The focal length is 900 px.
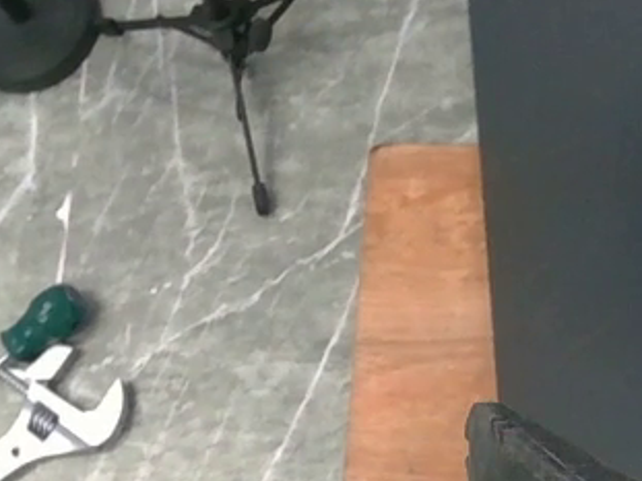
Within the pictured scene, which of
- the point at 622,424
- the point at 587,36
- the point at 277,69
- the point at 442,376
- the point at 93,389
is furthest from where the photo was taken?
the point at 277,69

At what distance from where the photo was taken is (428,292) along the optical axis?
0.56 m

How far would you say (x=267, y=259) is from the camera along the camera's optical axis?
1.946 feet

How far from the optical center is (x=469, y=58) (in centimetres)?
61.7

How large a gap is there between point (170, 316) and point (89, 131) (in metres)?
0.15

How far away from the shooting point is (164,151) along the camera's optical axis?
62.6 cm

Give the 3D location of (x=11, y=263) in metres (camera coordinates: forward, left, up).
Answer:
(0.617, 0.220, -0.016)

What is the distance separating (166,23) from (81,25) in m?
0.08

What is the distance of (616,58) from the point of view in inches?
17.14

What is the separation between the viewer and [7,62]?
0.65m

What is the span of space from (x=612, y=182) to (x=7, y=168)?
41.9 cm

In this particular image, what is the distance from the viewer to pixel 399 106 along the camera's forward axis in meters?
0.61

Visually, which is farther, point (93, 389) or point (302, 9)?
point (302, 9)

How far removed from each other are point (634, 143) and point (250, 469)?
29.5 centimetres

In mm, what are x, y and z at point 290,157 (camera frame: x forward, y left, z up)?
(613, 23, 55)

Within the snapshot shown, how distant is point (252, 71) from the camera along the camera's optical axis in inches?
25.03

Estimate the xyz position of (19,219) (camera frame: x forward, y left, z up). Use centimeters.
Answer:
(62.5, 21.7, 1.5)

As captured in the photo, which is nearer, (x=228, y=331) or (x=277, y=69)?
(x=228, y=331)

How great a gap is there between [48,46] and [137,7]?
0.07 m

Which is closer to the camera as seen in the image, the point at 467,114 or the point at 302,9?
the point at 467,114

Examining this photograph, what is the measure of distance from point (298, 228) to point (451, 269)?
10.4cm

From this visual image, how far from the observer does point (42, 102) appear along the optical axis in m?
0.65

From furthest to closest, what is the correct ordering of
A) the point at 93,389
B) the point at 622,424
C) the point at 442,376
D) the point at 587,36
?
the point at 93,389 → the point at 442,376 → the point at 587,36 → the point at 622,424
